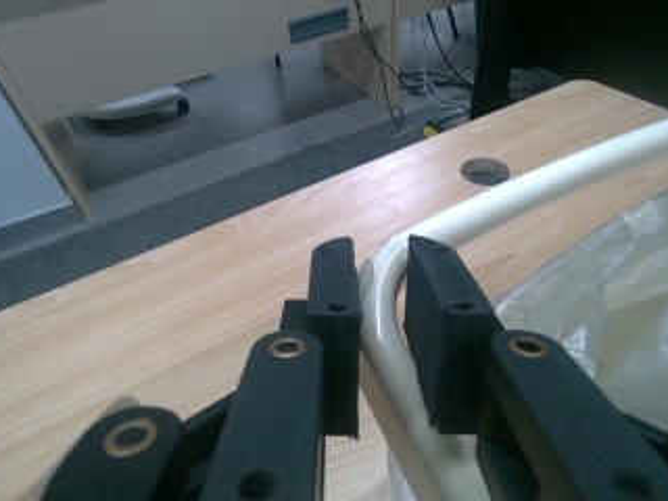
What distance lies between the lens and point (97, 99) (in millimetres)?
1261

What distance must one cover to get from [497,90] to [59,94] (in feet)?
4.140

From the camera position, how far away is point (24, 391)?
1.065 ft

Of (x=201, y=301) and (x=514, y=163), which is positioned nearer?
(x=201, y=301)

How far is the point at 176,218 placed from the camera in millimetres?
1373

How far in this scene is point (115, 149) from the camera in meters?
1.681

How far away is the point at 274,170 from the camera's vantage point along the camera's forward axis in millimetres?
1506

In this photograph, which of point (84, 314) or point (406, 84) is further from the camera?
point (406, 84)

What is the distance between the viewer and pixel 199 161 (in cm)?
157.7

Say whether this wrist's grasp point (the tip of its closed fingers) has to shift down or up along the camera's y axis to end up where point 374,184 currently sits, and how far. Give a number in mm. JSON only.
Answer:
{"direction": "up", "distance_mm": 75}

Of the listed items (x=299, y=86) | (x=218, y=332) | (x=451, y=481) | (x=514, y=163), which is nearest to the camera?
(x=451, y=481)

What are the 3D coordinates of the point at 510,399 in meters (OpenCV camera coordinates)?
(0.025, 0.021, 0.063)

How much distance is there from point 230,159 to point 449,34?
117.1cm

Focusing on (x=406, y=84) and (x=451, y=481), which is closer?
(x=451, y=481)

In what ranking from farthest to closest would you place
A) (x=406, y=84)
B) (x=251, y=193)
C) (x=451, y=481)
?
(x=406, y=84) → (x=251, y=193) → (x=451, y=481)

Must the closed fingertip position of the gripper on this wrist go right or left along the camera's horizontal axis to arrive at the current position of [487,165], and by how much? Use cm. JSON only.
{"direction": "right", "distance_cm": 15.0}

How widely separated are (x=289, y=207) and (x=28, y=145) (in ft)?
3.670

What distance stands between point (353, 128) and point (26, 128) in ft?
3.284

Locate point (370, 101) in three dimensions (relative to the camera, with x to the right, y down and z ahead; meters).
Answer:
(0.142, -0.583, 1.771)

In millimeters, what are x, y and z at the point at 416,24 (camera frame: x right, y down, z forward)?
(367, -1011, 2016)

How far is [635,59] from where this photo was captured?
104.9cm

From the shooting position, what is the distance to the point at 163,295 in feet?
1.246

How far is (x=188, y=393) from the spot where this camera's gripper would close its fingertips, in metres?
0.246

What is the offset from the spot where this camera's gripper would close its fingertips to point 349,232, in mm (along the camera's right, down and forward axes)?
(5, -24, 303)

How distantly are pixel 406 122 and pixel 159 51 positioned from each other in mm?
843

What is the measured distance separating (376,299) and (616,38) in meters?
1.304

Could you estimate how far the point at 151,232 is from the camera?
1335 millimetres
